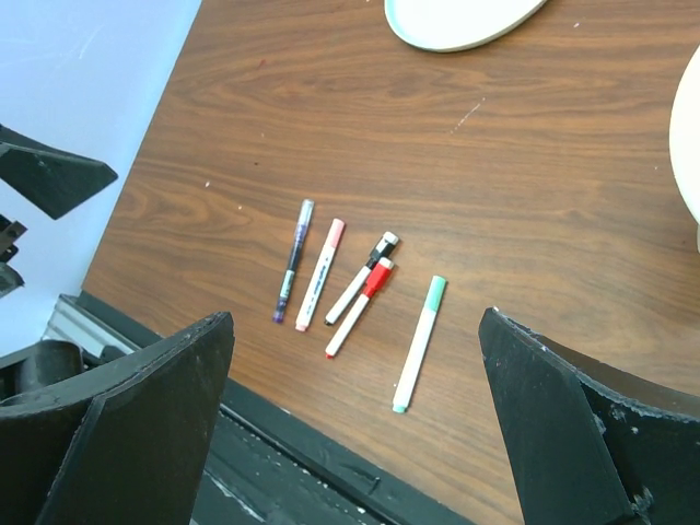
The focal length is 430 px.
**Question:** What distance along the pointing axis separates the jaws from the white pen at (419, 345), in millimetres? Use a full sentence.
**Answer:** Measured along the approach axis, the fingertips are short of the white pen at (419, 345) by 108 mm.

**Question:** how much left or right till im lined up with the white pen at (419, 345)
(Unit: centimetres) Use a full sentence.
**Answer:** Laterally, the white pen at (419, 345) lies away from the gripper tips by 5.4 cm to the right.

